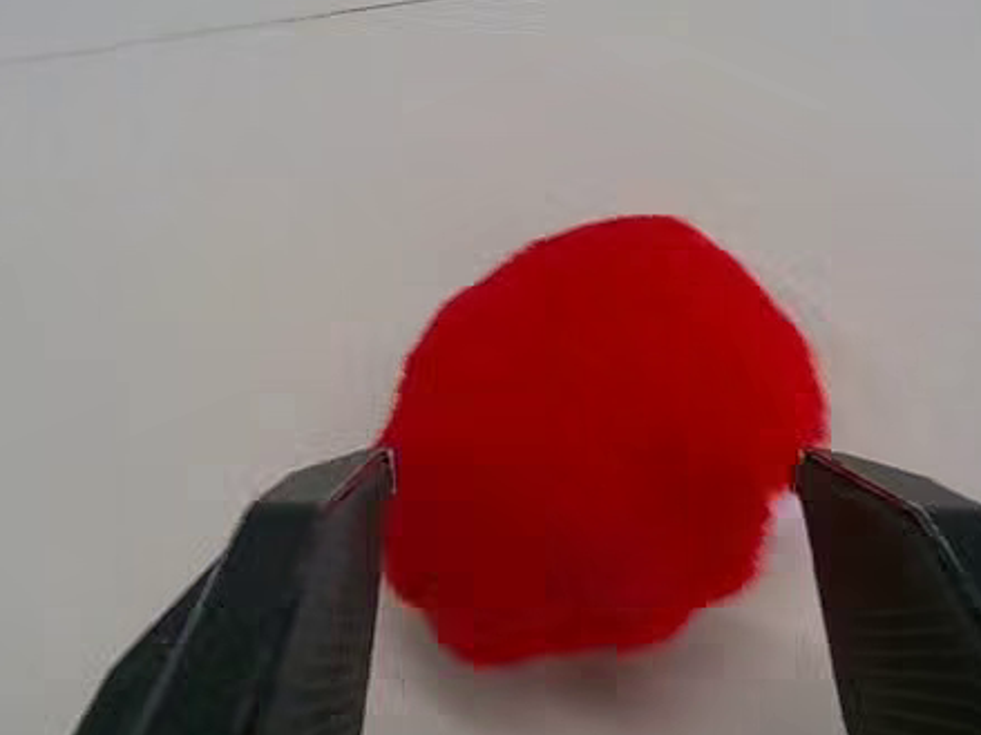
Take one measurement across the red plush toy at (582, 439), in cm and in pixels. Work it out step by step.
Real span ≈ 5.3 cm
Opposite edges: (476, 285), (699, 609)
Span in pixels = √((699 − 476)² + (609 − 285)²) = 393 px
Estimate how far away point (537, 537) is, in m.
0.105
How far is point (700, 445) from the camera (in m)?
0.105
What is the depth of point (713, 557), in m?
0.105
